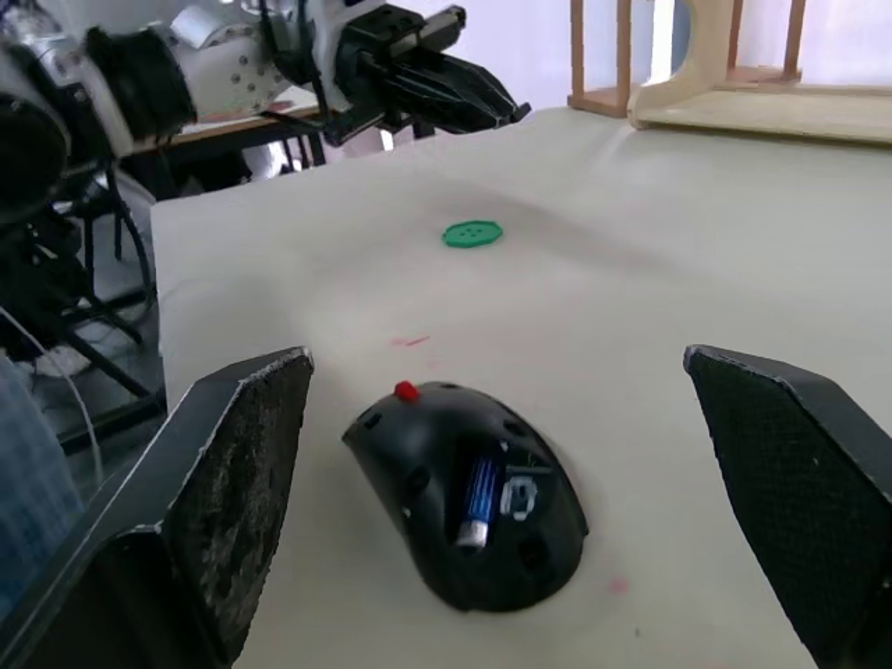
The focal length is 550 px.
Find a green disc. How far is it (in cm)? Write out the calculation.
Location: (471, 233)
Opposite edges: (443, 234), (501, 234)
Apparent size = 501 - 443 = 58 px
Real size ≈ 4.6 cm
Depth = focal length × real size / apparent size = 550 × 4.6 / 58 = 43.6 cm
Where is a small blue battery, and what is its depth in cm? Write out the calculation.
Location: (481, 484)
Opposite edges: (470, 547), (488, 459)
Apparent size = √((488 - 470)² + (547 - 459)²) = 90 px
Real size ≈ 3.0 cm
Depth = focal length × real size / apparent size = 550 × 3.0 / 90 = 18.3 cm
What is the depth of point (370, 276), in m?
0.393
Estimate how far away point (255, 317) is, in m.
0.364
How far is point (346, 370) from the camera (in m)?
0.297
